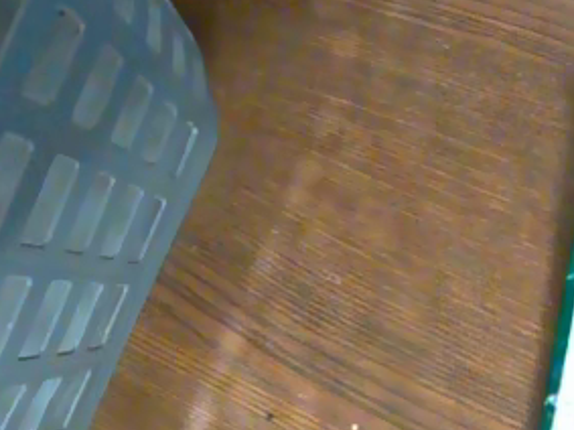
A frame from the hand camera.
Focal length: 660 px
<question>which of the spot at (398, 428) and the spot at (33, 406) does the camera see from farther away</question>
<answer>the spot at (398, 428)</answer>
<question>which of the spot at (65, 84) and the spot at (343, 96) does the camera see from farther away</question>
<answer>the spot at (343, 96)</answer>
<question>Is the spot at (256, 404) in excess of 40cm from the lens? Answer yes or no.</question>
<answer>no</answer>
